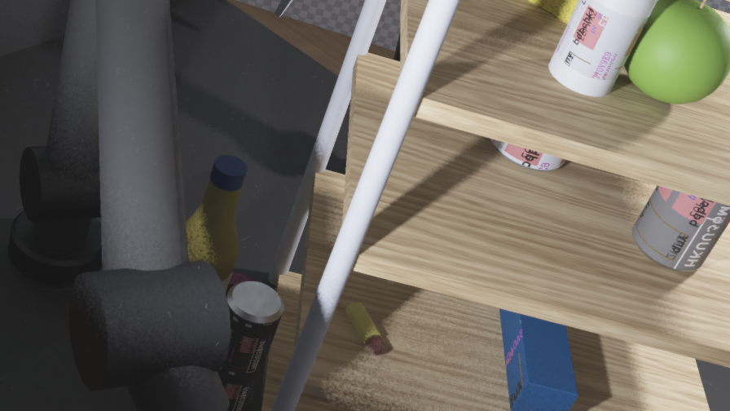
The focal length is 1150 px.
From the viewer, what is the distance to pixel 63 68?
1044 mm

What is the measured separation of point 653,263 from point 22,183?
0.610 meters

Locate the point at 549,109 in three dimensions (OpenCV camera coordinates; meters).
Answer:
(0.131, -0.068, 0.817)

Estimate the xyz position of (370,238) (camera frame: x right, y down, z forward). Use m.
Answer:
(0.004, 0.025, 0.879)

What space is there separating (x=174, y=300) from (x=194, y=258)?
34.6 cm

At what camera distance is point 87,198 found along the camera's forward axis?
111.7 centimetres

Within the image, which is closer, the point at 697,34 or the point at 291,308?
the point at 697,34

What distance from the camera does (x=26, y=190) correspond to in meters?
1.131

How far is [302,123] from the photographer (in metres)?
1.532

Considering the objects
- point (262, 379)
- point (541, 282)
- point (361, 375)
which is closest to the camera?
point (541, 282)

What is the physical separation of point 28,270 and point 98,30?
1.266ft

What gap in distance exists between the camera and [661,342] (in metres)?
0.905

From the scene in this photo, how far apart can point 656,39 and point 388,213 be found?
0.242m

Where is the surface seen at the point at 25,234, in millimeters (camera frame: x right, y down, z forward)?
(-340, 29, 1159)

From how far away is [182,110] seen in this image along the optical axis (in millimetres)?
1470

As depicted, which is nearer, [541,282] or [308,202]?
[541,282]

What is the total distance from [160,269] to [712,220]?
46.2 cm

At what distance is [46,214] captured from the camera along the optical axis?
43.55 inches

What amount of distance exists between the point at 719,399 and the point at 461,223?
58.0 centimetres

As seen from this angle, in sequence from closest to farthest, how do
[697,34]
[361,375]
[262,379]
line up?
[697,34], [361,375], [262,379]

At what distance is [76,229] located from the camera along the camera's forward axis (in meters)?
1.148

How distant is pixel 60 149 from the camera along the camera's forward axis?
3.566 ft

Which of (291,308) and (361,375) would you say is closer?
(361,375)
